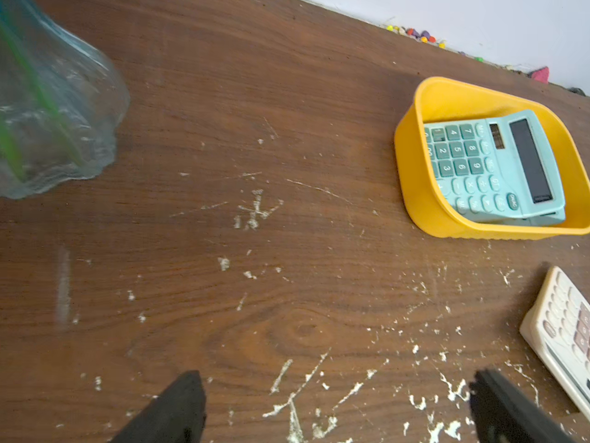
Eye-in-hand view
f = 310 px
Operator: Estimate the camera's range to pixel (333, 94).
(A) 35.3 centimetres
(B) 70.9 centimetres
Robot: A
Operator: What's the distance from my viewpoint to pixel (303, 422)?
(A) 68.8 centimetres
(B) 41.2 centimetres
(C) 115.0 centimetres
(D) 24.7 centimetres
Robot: D
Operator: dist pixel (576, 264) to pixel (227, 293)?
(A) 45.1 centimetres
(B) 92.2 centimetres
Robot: A
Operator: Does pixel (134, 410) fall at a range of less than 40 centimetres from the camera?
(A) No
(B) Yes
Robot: B
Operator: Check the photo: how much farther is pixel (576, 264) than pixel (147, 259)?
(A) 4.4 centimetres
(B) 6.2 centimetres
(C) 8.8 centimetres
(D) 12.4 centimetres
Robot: D
